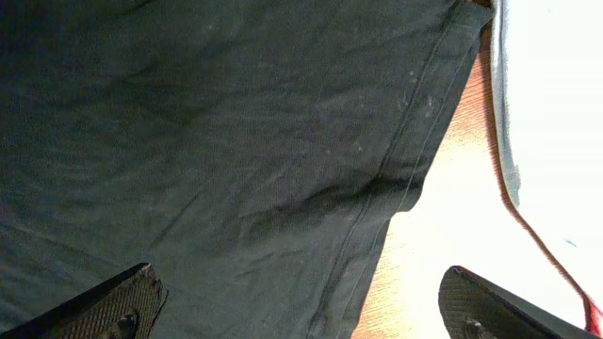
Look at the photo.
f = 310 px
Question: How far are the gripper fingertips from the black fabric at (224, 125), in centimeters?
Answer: 16.1 centimeters, roughly.

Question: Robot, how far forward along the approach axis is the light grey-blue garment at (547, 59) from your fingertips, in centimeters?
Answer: Close to 15.3 centimeters.

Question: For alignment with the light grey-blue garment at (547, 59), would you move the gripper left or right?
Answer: Right!

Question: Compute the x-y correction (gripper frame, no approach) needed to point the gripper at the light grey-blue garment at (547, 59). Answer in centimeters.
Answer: Go 17.2 centimeters to the right and 5.3 centimeters up.

